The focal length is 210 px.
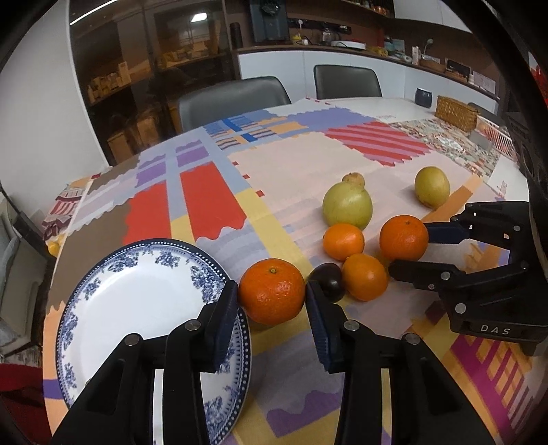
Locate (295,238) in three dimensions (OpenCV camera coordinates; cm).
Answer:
(2.2, 0.5, 19.6)

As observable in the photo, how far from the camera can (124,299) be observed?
15.9cm

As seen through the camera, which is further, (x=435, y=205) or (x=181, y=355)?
(x=435, y=205)

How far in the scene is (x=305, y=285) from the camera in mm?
118

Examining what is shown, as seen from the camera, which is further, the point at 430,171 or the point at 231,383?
the point at 430,171

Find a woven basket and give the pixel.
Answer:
(457, 113)

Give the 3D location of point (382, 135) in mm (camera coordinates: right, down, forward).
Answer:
(232, -205, 362)

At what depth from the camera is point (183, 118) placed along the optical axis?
51.1 centimetres

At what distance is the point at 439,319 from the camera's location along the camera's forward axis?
119 mm

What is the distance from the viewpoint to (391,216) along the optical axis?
20.3cm

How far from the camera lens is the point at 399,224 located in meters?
0.135

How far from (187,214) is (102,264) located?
0.122m

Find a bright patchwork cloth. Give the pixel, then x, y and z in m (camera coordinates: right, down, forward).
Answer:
(212, 202), at (-0.072, -0.037, 0.251)

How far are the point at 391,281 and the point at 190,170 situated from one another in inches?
12.79

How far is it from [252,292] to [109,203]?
0.356 m

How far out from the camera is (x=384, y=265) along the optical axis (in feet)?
0.537

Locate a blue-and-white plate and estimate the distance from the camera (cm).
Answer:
(136, 294), 16.2 cm

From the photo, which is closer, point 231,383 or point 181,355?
point 181,355

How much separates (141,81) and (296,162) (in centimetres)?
112.2

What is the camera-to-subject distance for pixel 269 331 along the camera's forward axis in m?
0.139
